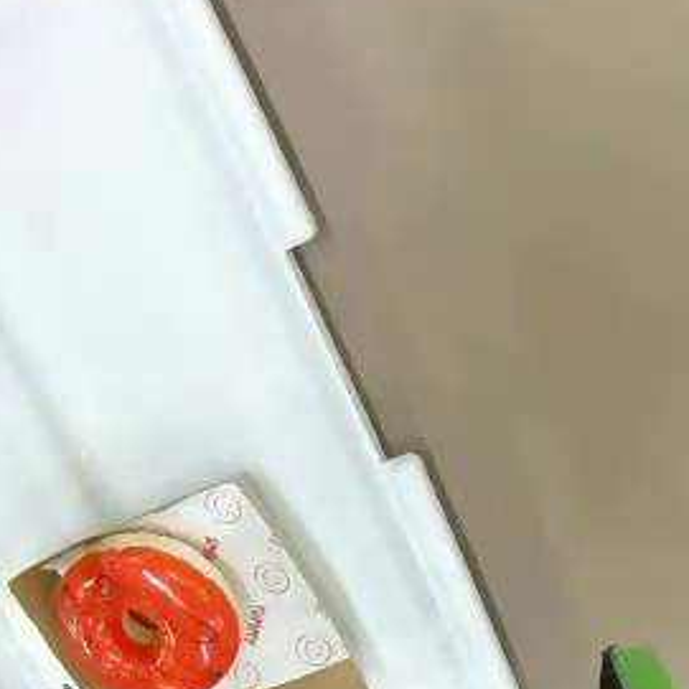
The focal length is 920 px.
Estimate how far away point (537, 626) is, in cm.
42.0
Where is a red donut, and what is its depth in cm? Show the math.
Pixel: (148, 616)
Edge pixels: (85, 552), (217, 683)
Size in pixels = √((217 - 85)² + (683 - 552)²) = 186 px
True size ≈ 9.0 cm
Depth = focal length · true size / size in pixels = 920 · 9.0 / 186 = 44.5 cm
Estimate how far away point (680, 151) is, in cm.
32.6
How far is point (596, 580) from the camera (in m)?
0.404
